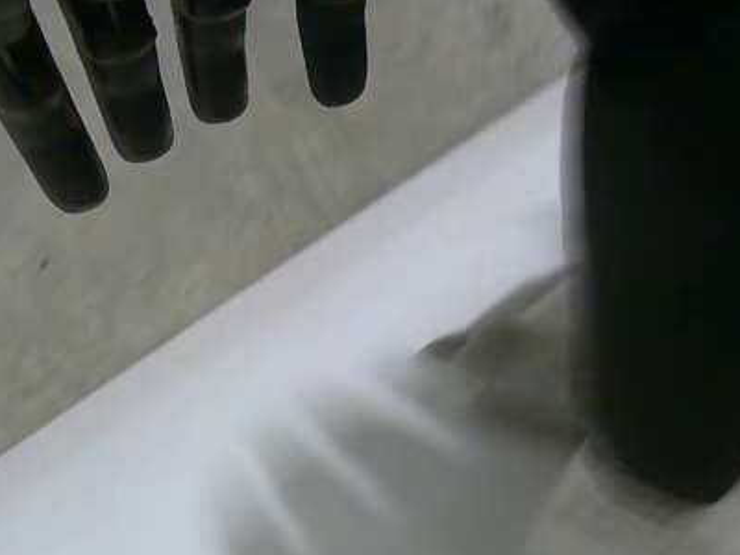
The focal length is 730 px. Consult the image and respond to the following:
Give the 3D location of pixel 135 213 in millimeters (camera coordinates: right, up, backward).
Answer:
(-177, 48, -550)

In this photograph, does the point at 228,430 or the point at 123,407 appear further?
the point at 123,407

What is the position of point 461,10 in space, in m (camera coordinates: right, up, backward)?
(0.075, 0.221, -0.626)

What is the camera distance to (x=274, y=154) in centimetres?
58.2

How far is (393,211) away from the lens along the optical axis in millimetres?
557

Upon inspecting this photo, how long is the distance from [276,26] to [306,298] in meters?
0.228

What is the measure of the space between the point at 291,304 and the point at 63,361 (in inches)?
7.57

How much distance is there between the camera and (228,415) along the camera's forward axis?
397 millimetres

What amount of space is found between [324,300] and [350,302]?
26 millimetres

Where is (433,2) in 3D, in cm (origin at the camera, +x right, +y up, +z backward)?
(5.2, 22.4, -61.8)

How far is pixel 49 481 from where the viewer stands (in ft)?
1.411

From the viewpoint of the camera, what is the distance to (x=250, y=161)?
0.576 m

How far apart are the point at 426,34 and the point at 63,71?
285 mm

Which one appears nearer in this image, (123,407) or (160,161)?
(123,407)

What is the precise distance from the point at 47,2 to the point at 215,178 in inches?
6.50

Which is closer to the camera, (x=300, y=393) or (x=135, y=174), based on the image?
(x=300, y=393)

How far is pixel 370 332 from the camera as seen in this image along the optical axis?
40.2 centimetres

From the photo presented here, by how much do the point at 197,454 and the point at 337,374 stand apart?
0.281 ft

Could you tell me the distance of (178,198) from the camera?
560mm

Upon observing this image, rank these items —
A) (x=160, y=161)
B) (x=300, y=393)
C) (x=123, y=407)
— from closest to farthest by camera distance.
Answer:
1. (x=300, y=393)
2. (x=123, y=407)
3. (x=160, y=161)

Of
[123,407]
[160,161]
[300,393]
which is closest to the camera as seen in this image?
[300,393]

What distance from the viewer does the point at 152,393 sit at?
47.4 centimetres

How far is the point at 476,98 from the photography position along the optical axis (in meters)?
0.637
